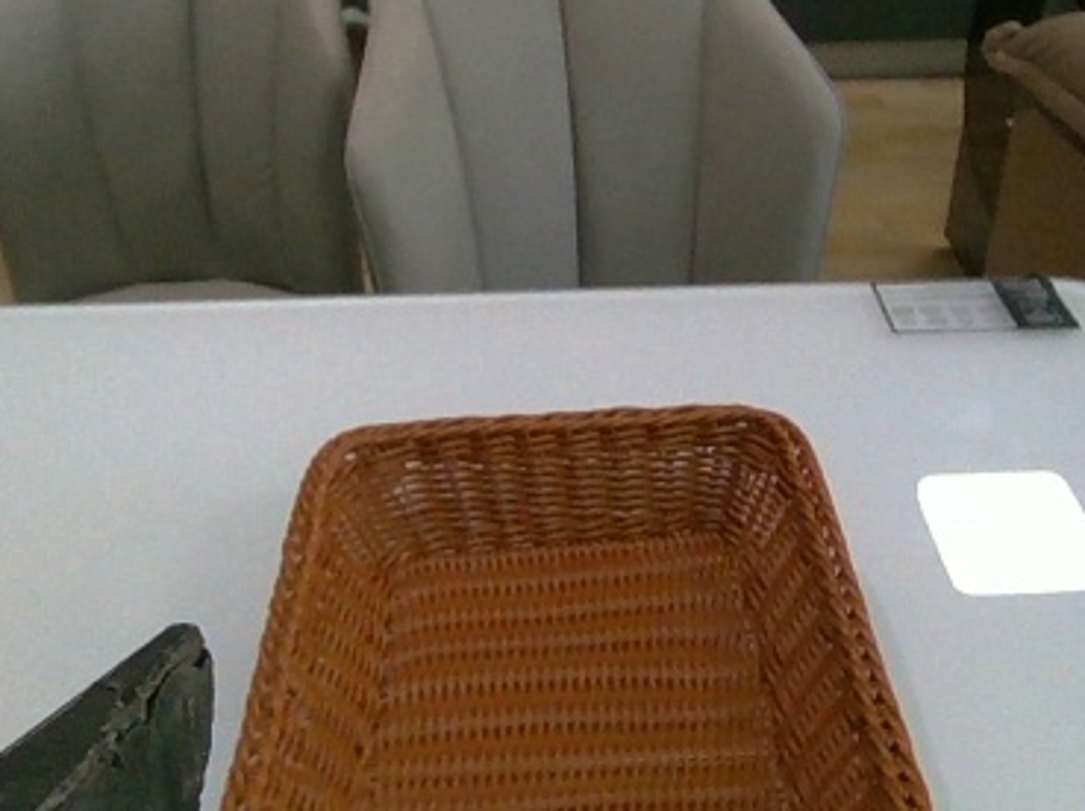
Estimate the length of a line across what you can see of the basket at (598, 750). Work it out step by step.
Physical size ≈ 24.1 cm
Edges: (239, 750), (910, 750)
Size in the image = 910 − 239 = 671 px
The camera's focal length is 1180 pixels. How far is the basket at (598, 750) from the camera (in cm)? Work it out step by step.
Distance from the camera = focal length × physical size ÷ size in the image = 1180 × 24.1 ÷ 671 = 42.4 cm
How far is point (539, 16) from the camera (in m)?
1.121
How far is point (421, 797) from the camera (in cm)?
46.9
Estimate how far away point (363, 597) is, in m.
0.540
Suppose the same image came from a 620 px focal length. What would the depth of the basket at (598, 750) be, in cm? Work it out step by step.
Distance from the camera = focal length × physical size ÷ size in the image = 620 × 24.1 ÷ 671 = 22.3 cm
